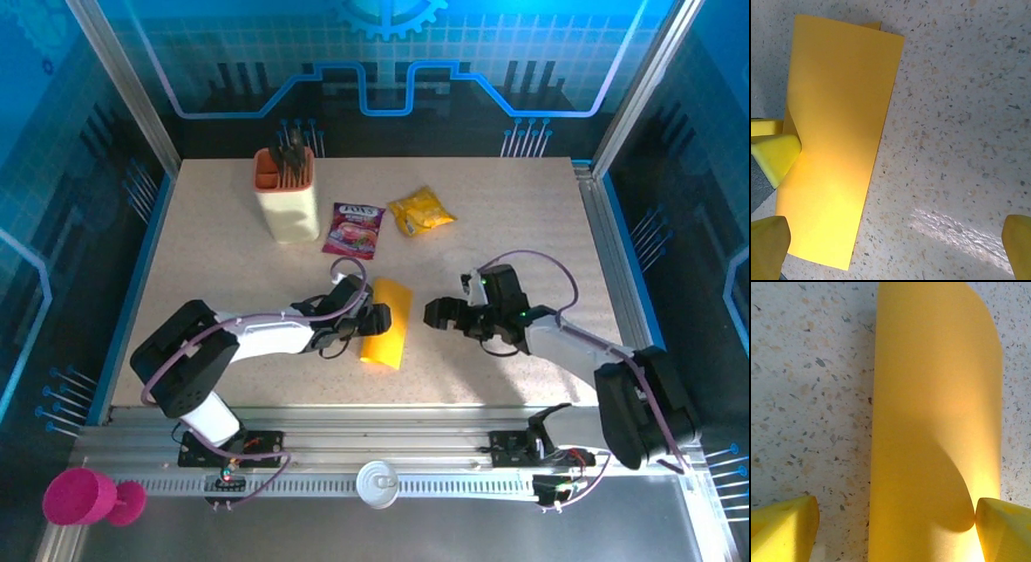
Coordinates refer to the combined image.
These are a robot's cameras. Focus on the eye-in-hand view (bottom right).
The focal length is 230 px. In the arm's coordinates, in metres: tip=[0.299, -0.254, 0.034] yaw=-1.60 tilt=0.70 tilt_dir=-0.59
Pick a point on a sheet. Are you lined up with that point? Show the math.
Sheet: pixel (935, 425)
Where the gripper would land, going straight down: (896, 509)
Offset right in the image ≈ 0.012 m
Offset up in the image ≈ 0.033 m
Image right, in the arm's axes = (cos(yaw), sin(yaw)) = (cos(-1.60), sin(-1.60)) = (-0.029, -1.000)
Image up, in the arm's axes = (-sin(yaw), cos(yaw)) = (1.000, -0.029)
Move = offset right × image right + offset up × image up = 0.012 × (-0.029, -1.000) + 0.033 × (1.000, -0.029) = (0.033, -0.013) m
Goal = tip + move = (0.299, -0.254) + (0.033, -0.013) = (0.332, -0.267) m
Length of the move = √(0.033² + (-0.013)²) = 0.035 m
Lined up (within 0.02 m)? 0.035 ≥ 0.02, so no
